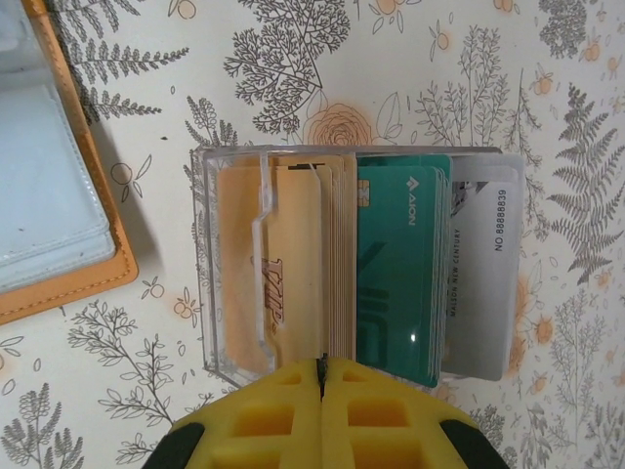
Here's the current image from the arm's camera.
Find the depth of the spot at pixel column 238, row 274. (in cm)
16.1 cm

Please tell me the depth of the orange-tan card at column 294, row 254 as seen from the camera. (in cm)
14.7 cm

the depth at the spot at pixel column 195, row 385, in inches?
7.1 in

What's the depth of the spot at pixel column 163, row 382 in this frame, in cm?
17.4 cm

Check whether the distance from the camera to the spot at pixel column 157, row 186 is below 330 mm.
yes

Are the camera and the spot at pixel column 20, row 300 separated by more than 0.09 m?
yes

